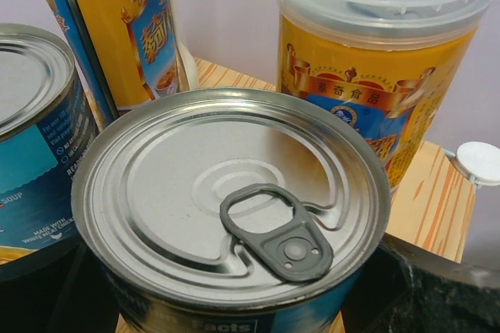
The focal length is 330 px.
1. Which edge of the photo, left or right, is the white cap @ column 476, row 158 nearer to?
Right
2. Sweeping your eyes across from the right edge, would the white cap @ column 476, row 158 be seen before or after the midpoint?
Before
